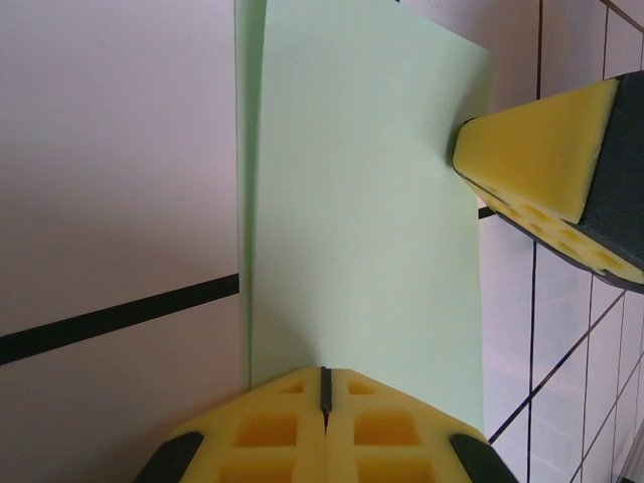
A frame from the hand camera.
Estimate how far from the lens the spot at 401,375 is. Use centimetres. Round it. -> roughly 12 centimeters
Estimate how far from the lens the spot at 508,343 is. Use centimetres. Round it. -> roughly 17 centimeters
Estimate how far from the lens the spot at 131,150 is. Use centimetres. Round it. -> roughly 6 centimeters
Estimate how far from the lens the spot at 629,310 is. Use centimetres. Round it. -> roughly 35 centimeters
